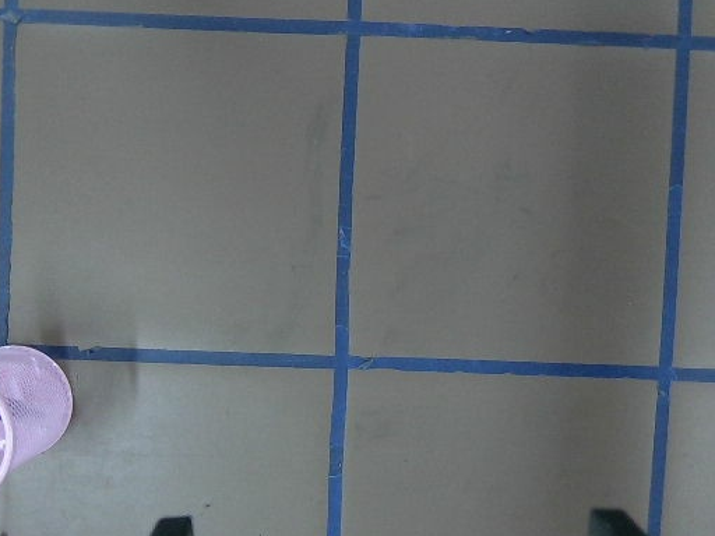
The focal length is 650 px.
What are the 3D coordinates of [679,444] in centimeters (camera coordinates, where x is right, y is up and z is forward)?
(23.9, -13.2, 48.4)

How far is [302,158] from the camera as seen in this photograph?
47.2cm

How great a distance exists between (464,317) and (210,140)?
0.225 metres

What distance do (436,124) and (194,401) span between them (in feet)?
0.878

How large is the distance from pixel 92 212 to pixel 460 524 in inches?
13.94

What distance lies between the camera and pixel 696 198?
18.99 inches

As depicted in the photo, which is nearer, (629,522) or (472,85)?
(629,522)

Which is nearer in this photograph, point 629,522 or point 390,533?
point 629,522

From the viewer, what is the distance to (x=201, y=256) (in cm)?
47.0

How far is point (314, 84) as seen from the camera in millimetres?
472

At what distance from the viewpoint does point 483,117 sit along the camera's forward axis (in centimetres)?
47.6

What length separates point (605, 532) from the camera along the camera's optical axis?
0.443 ft

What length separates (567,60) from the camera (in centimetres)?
47.8

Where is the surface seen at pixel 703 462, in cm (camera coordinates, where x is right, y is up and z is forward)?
(25.8, -14.6, 48.5)

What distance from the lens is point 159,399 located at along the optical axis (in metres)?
0.471

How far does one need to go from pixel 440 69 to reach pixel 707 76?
19.3cm

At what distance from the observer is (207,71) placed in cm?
46.9

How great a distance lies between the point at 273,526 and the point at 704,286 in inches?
14.36

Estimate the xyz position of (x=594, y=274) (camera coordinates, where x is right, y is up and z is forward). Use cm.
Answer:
(17.3, -0.5, 48.1)

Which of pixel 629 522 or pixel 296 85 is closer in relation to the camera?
pixel 629 522

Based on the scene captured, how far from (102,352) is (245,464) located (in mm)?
133
